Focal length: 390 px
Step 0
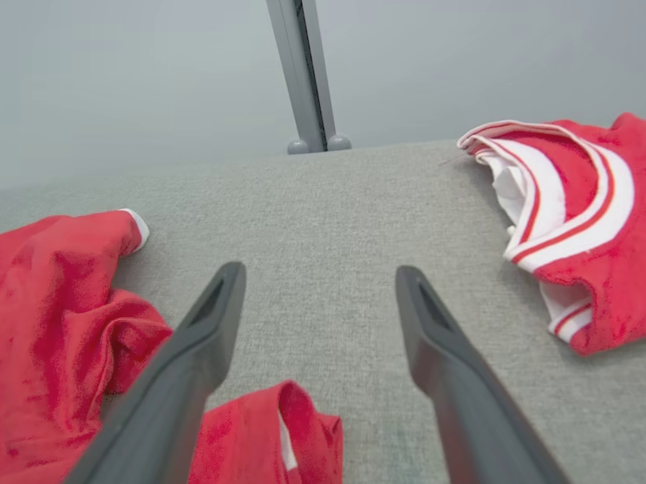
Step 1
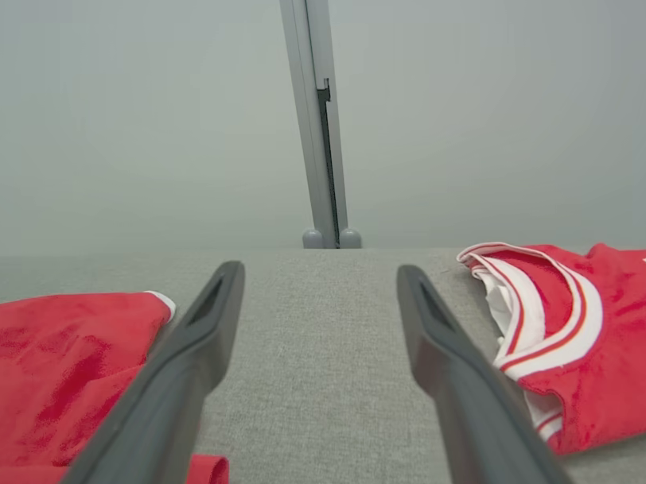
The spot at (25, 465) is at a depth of 19.1 centimetres.
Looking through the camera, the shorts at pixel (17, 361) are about 27.0 centimetres away.
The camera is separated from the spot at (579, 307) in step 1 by 24.8 centimetres.
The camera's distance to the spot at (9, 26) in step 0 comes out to 60.9 centimetres.
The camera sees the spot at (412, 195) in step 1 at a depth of 66.3 centimetres.
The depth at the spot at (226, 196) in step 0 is 32.2 centimetres.
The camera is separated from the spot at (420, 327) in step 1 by 8.5 centimetres.
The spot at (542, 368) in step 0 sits 16.3 centimetres from the camera.
